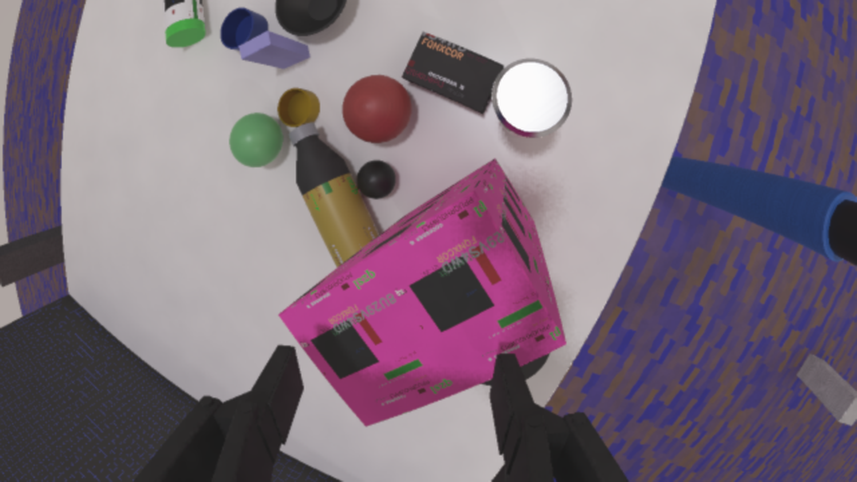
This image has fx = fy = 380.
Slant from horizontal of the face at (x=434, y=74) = 0°
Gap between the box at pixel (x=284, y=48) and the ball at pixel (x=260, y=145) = 5.3cm
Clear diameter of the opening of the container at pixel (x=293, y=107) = 3.9cm
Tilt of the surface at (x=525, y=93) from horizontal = 0°
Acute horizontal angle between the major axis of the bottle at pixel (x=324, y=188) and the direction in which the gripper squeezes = 63°
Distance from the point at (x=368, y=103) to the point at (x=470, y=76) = 9.6cm
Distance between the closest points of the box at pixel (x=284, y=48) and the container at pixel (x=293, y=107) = 3.3cm
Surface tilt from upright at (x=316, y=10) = 89°
